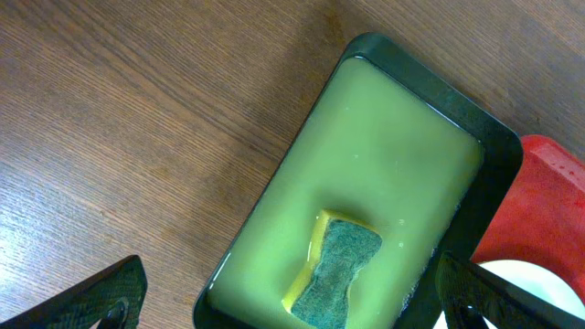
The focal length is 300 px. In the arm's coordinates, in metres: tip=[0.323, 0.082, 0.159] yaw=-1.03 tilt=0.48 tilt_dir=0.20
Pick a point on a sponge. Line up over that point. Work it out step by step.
Sponge: pixel (345, 241)
Where the gripper would land: (260, 202)
Error right in the image ≈ 0.070 m
Error up in the image ≈ -0.031 m
Image right, in the arm's axes = (cos(yaw), sin(yaw)) = (cos(-1.03), sin(-1.03)) = (0.515, -0.857)
Image up, in the arm's axes = (-sin(yaw), cos(yaw)) = (0.857, 0.515)
Move = error right × image right + error up × image up = 0.070 × (0.515, -0.857) + (-0.031) × (0.857, 0.515) = (0.009, -0.076) m
Target = tip + move = (0.323, 0.082) + (0.009, -0.076) = (0.332, 0.006) m
Length of the move = √(0.009² + (-0.076)²) = 0.077 m
Lined up before moving (within 0.02 m)? 0.077 ≥ 0.02, so no
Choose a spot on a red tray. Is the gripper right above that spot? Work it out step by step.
Red tray: pixel (535, 234)
Where the gripper would land: (260, 202)
Error right in the image ≈ 0.292 m
Error up in the image ≈ -0.040 m
Image right, in the arm's axes = (cos(yaw), sin(yaw)) = (cos(-1.03), sin(-1.03)) = (0.515, -0.857)
Image up, in the arm's axes = (-sin(yaw), cos(yaw)) = (0.857, 0.515)
Move = error right × image right + error up × image up = 0.292 × (0.515, -0.857) + (-0.040) × (0.857, 0.515) = (0.116, -0.271) m
Target = tip + move = (0.323, 0.082) + (0.116, -0.271) = (0.439, -0.189) m
Length of the move = √(0.116² + (-0.271)²) = 0.295 m
Lined up (within 0.02 m)? 0.295 ≥ 0.02, so no
